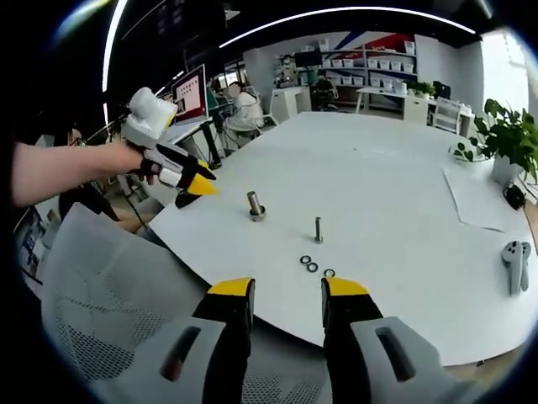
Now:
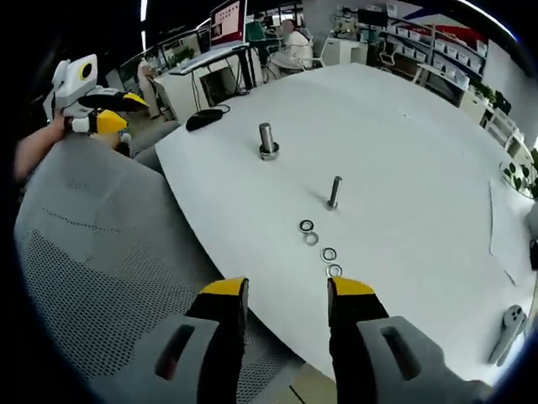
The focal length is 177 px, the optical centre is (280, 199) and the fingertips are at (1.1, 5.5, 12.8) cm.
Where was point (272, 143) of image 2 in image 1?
[259, 206]
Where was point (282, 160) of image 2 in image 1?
[269, 217]
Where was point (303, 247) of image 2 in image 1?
[307, 275]
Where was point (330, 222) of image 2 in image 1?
[323, 252]
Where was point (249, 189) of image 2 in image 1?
[251, 246]
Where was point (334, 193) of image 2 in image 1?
[318, 230]
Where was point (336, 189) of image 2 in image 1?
[319, 227]
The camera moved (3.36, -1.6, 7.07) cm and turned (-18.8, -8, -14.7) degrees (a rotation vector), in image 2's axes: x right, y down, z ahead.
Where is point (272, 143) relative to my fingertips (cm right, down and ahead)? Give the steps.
Same point in image 1: (259, 206)
Lens distortion: small
Corrected for the turn = (259, 206) rotated by (18.8, 8, 14.7) degrees = (290, 145)
Shift in x = 290 − 272 = 18 px
Pixels from centre = 290 − 280 = 10 px
Depth = (focal length × move right − pixels from centre × move ahead) / shift = (177 × 3.36 − 10 × 7.07) / 18 = (594.72 − 70.7) / 18 = 524.02 / 18 = 29.1 cm
Right of the camera ≈ -1.3 cm
Down from the camera ≈ -9.5 cm
Offset = (right, down, depth) − fingertips = (-1.3, -9.5, 29.1) − (1.1, 5.5, 12.8) = (-2.4, -15.0, 16.3) cm
Between the fingers? no
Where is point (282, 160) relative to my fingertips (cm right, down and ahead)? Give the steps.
Same point in image 1: (269, 217)
Lens distortion: small
Corrected for the turn = (269, 217) rotated by (18.8, 8, 14.7) degrees = (297, 158)
Shift in x = 297 − 282 = 15 px
Pixels from centre = 297 − 280 = 17 px
Depth = (focal length × move right − pixels from centre × move ahead) / shift = (177 × 3.36 − 17 × 7.07) / 15 = (594.72 − 120.19) / 15 = 474.53 / 15 = 31.6 cm
Right of the camera = (x − centre x) × depth / focal length = (282 − 280) × 31.6 / 177 = 0.4 cm
Down from the camera = (y − centre y) × depth / focal length = (160 − 199) × 31.6 / 177 = -7.0 cm
Offset = (right, down, depth) − fingertips = (0.4, -7.0, 31.6) − (1.1, 5.5, 12.8) = (-0.7, -12.5, 18.8) cm
Between the fingers? no
